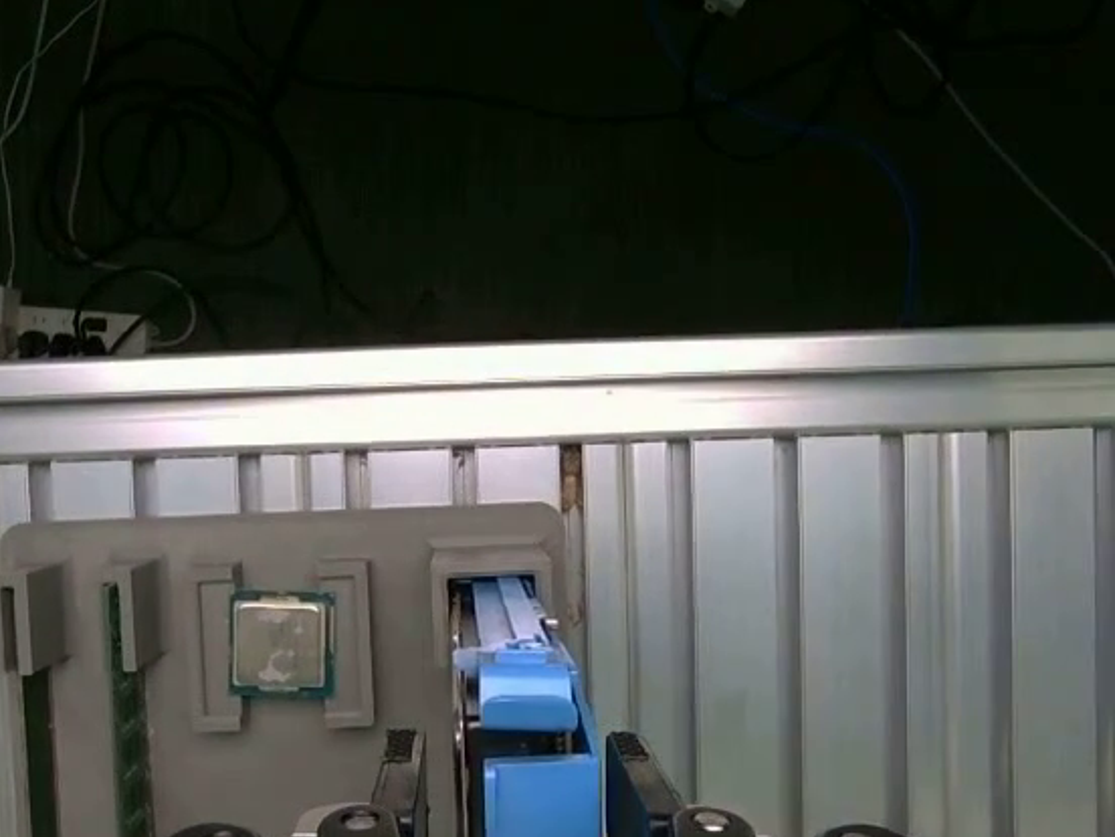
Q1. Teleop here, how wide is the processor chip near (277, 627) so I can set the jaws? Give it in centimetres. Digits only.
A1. 3.3

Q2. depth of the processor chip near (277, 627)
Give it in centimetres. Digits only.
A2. 27.8

